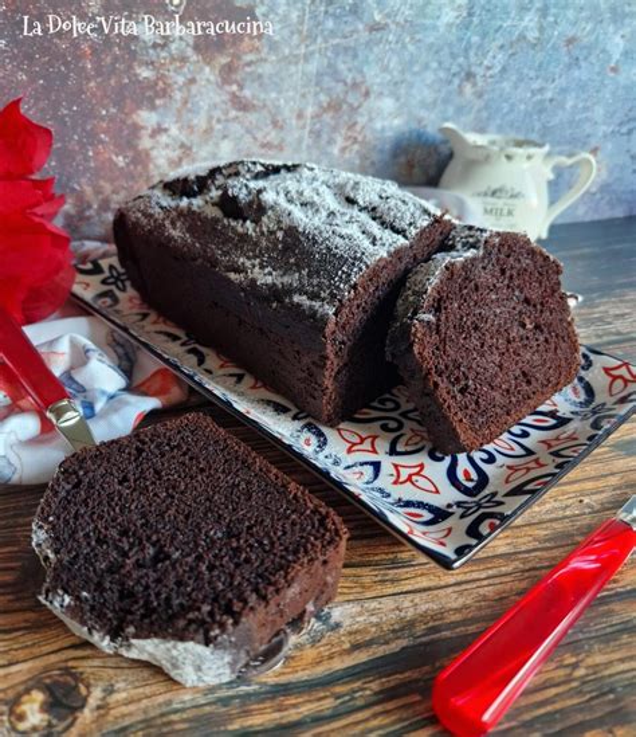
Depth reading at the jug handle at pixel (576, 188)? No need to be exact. 734mm.
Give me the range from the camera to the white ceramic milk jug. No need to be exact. 715mm.
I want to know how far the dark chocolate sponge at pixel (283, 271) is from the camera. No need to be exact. 540mm.
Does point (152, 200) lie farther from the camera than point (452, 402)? Yep.
